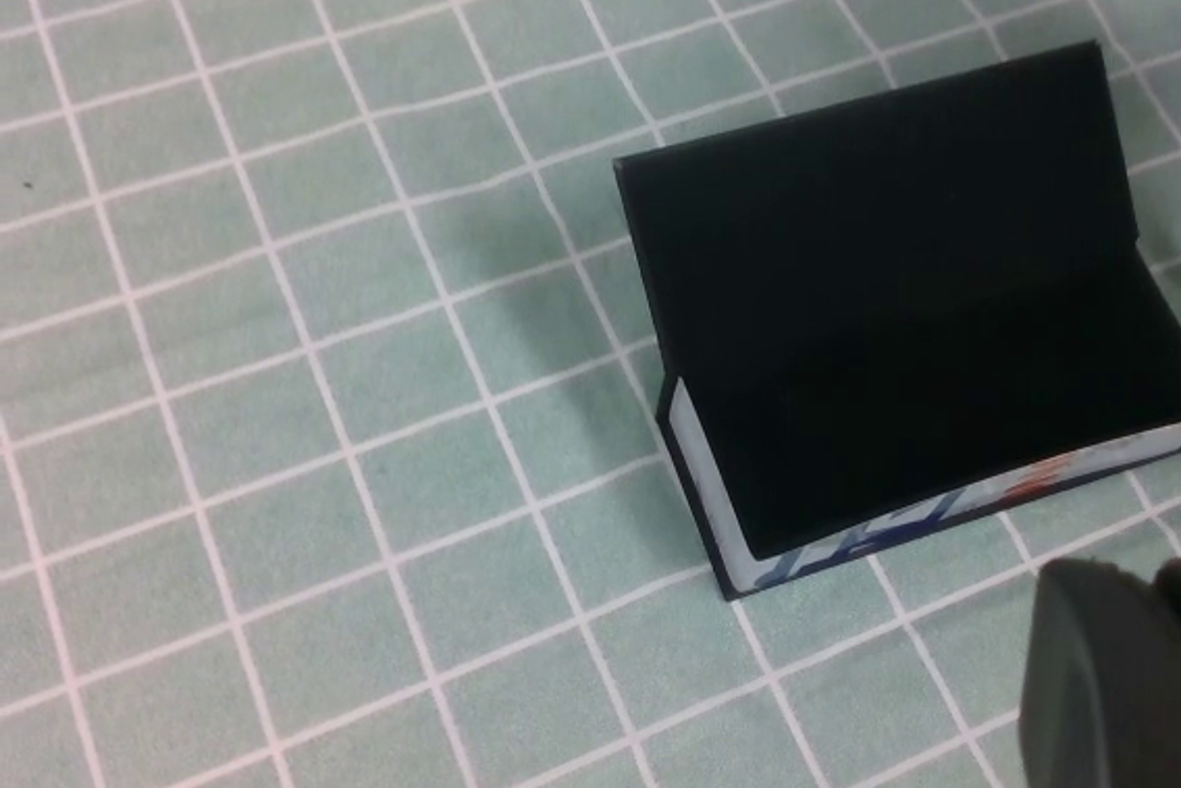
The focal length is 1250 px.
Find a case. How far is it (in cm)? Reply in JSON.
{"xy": [917, 329], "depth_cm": 38.7}
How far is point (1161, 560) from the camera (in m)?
0.413
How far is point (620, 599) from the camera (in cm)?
39.6
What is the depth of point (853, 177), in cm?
39.0
